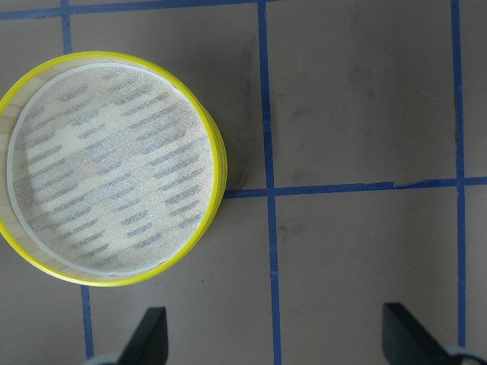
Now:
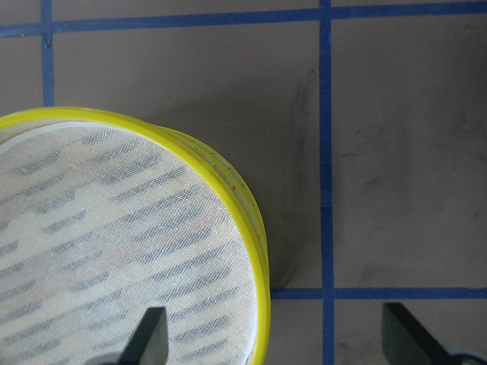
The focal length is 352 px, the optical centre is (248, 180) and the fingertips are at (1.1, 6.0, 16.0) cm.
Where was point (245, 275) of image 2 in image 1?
[208, 158]
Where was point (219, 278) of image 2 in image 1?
[192, 161]
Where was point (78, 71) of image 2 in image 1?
[89, 41]
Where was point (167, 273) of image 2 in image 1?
[159, 159]
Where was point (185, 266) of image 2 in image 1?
[170, 155]
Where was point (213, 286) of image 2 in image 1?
[188, 166]
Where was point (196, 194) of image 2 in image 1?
[176, 109]
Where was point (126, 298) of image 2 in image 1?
[134, 176]
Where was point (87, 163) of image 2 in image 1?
[105, 91]
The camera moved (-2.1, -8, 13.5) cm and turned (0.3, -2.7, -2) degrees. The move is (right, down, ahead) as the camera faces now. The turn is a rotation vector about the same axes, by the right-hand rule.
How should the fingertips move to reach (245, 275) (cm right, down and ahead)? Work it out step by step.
In image 1: (208, 158)
Lens distortion: small
Corrected for the turn = (208, 158) rotated by (-0.3, 2.7, 2) degrees = (225, 159)
Shift in y = 159 − 275 = -116 px
Pixels from centre = 159 − 180 = -21 px
Depth = (focal length × move down − pixels from centre × move ahead) ÷ shift = (352 × (-8) − (-21) × 13.5) ÷ (-116) = (-2816 − (-283.5)) ÷ (-116) = -2532.5 ÷ (-116) = 21.8 cm
Right of the camera = (x − centre x) × depth ÷ focal length = (245 − 248) × 21.8 ÷ 352 = -0.2 cm
Down from the camera = (y − centre y) × depth ÷ focal length = (275 − 180) × 21.8 ÷ 352 = 5.9 cm
Offset = (right, down, depth) − fingertips = (-0.2, 5.9, 21.8) − (1.1, 6.0, 16.0) = (-1.3, -0.1, 5.8) cm
If I closed now, would that point be between the fingertips? no
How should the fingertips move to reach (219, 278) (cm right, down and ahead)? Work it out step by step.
In image 1: (192, 161)
Lens distortion: small
Corrected for the turn = (192, 161) rotated by (-0.3, 2.7, 2) degrees = (210, 161)
Shift in y = 161 − 278 = -117 px
Pixels from centre = 161 − 180 = -19 px
Depth = (focal length × move down − pixels from centre × move ahead) ÷ shift = (352 × (-8) − (-19) × 13.5) ÷ (-117) = (-2816 − (-256.5)) ÷ (-117) = -2559.5 ÷ (-117) = 21.9 cm
Right of the camera = (x − centre x) × depth ÷ focal length = (219 − 248) × 21.9 ÷ 352 = -1.8 cm
Down from the camera = (y − centre y) × depth ÷ focal length = (278 − 180) × 21.9 ÷ 352 = 6.1 cm
Offset = (right, down, depth) − fingertips = (-1.8, 6.1, 21.9) − (1.1, 6.0, 16.0) = (-2.9, 0.1, 5.9) cm
If I closed now, would that point be between the fingertips? no
